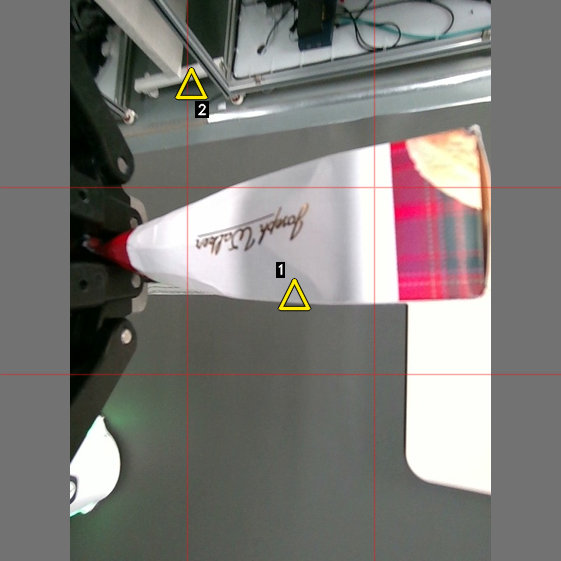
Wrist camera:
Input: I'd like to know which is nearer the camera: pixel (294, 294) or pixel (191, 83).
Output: Pixel (294, 294).
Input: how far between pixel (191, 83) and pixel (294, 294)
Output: 61.3 in.
